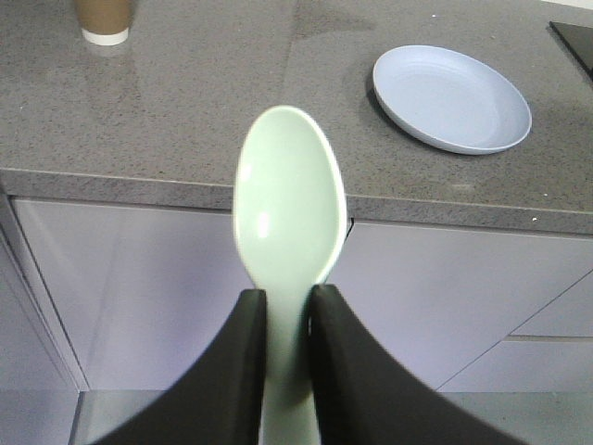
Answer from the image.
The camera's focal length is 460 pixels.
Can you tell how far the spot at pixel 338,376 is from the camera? approx. 8.1 cm
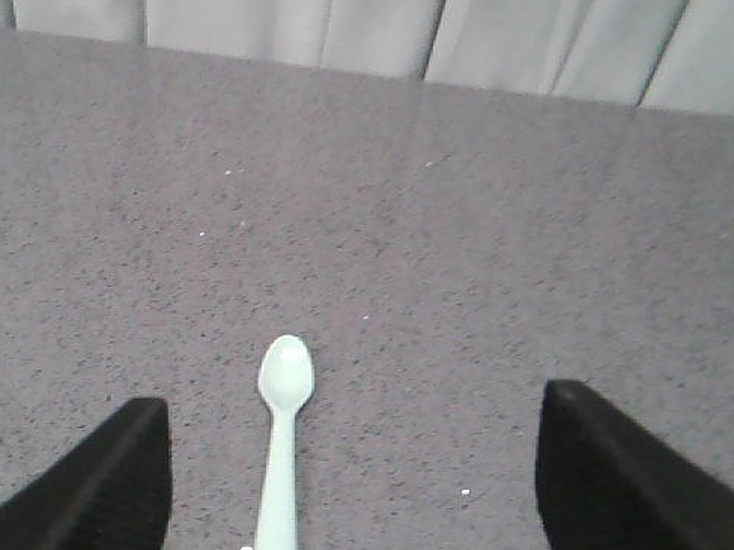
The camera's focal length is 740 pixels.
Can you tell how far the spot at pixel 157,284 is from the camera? approx. 48.6 cm
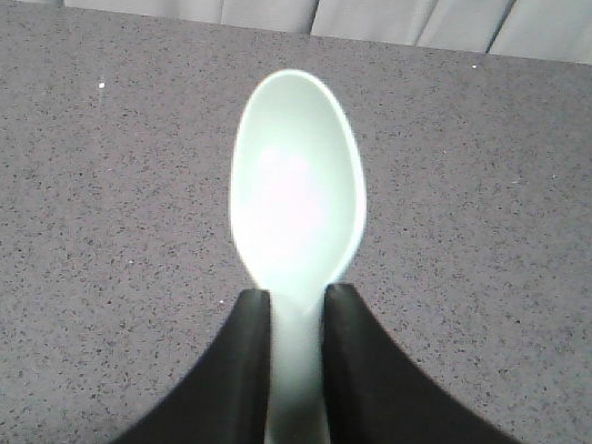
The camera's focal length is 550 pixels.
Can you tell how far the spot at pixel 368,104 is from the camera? approx. 57.5 cm
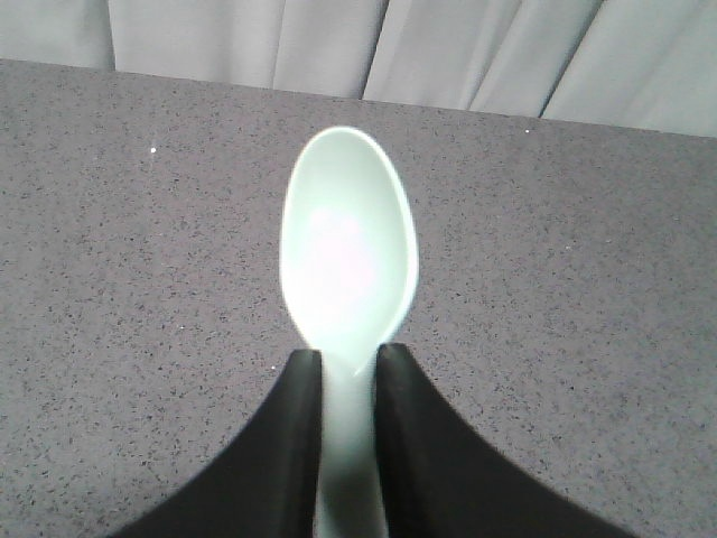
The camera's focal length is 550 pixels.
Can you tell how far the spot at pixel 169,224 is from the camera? approx. 47.5 cm
